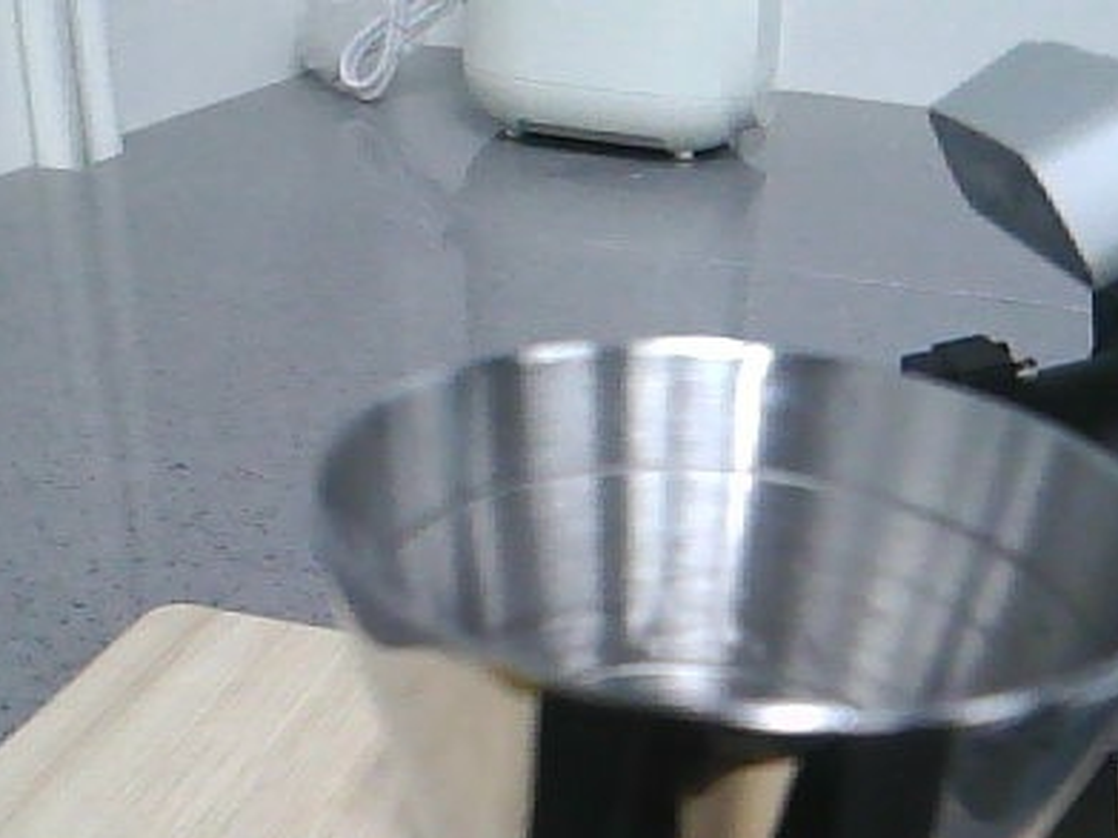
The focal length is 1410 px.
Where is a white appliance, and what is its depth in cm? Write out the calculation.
Position in the image: (653, 72)
Edge pixels: (467, 78), (770, 78)
Apparent size = 770 − 467 = 303 px
Actual size ≈ 20.3 cm
Depth = focal length × actual size ÷ apparent size = 1410 × 20.3 ÷ 303 = 94.5 cm
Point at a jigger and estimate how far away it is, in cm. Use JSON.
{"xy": [762, 642], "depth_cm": 9.9}
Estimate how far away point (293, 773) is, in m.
0.304
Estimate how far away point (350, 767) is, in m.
0.307
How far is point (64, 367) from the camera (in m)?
0.542
